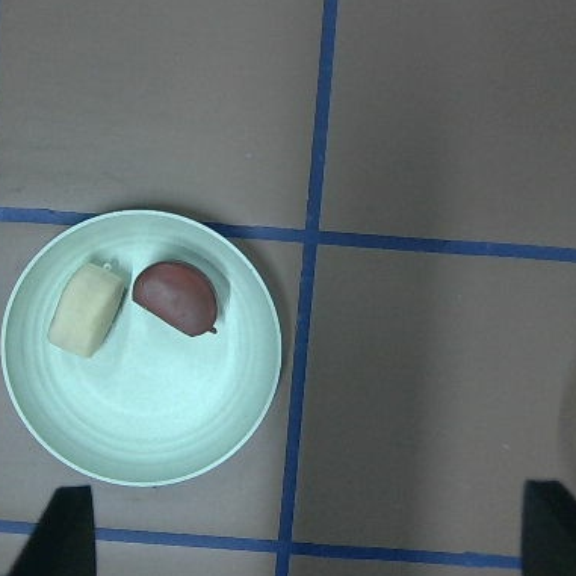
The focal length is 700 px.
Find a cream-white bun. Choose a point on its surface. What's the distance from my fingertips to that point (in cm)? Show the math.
Where the fingertips would meet: pixel (303, 499), depth ≈ 16.0 cm
Cream-white bun: pixel (86, 309), depth ≈ 48.0 cm
Ahead = object depth − fingertip depth = 48.0 − 16.0 = 32.0 cm
Right of the fingertips ≈ -12.5 cm
Down from the fingertips ≈ -1.5 cm
Distance = √(ahead² + right² + down²) = √(32.0² + (-12.5)² + (-1.5)²) = 34.4 cm
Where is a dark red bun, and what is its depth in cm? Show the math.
Position in the image: (177, 300)
Opposite edges: (144, 270), (215, 318)
Apparent span = √((215 − 144)² + (318 − 270)²) = 86 px
True span ≈ 5.9 cm
Distance = focal length × true span / apparent span = 700 × 5.9 / 86 = 48.0 cm
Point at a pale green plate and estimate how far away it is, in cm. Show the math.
Position in the image: (141, 445)
Opposite edges: (0, 348), (281, 348)
Apparent span = 281 − 0 = 281 px
True span ≈ 20.1 cm
Distance = focal length × true span / apparent span = 700 × 20.1 / 281 = 50.1 cm
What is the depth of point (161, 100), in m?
0.508
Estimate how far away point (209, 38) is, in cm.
50.4
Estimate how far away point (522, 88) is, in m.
0.506
